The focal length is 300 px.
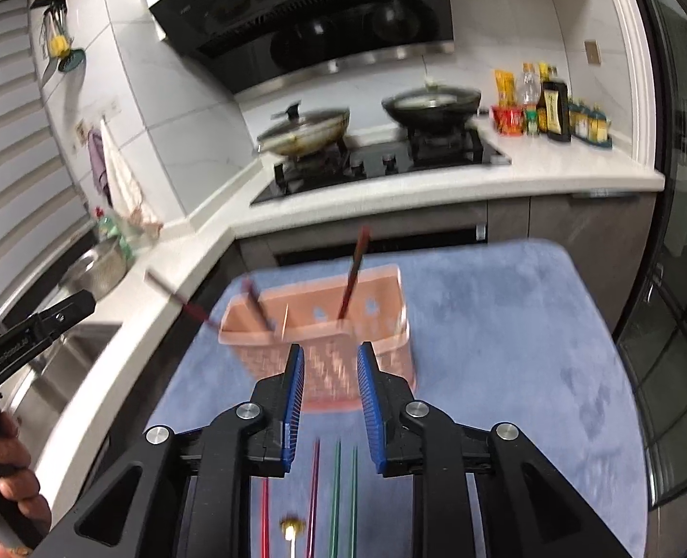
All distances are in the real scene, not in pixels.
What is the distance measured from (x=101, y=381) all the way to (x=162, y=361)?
147 mm

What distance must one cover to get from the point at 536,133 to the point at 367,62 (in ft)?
2.187

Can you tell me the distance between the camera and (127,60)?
50.3 cm

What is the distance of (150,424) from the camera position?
1.242ft

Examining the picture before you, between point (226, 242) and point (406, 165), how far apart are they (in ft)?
1.768

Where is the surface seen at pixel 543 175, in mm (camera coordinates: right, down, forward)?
(488, -250, 577)

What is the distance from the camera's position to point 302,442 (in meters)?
0.319

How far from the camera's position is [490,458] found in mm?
62

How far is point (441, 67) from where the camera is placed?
89.7cm

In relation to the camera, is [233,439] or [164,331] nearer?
[233,439]

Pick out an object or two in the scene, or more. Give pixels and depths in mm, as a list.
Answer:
- gold spoon (288, 533): 221 mm
- pink holder (327, 365): 292 mm
- blue mat (495, 341): 357 mm
- loose chopsticks (336, 510): 243 mm

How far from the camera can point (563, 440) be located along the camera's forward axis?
0.733 ft

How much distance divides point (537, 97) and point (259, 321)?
120.2cm

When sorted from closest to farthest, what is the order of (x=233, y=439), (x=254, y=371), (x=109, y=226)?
(x=233, y=439) → (x=254, y=371) → (x=109, y=226)

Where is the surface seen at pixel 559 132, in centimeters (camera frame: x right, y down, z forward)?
(72.0, -48.1, 70.4)

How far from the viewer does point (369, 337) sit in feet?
1.138

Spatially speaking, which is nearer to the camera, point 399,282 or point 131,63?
point 399,282

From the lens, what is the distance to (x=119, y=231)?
2.791 ft
